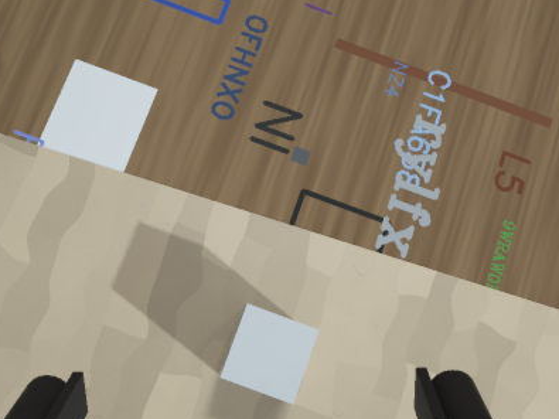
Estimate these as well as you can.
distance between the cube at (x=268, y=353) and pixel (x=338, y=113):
8.8 centimetres
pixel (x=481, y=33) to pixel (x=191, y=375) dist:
15.8 centimetres
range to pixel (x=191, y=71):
23.1 centimetres
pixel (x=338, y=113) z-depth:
23.4 centimetres
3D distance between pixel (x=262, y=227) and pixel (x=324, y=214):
2.2 centimetres
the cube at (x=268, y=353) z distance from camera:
19.3 centimetres
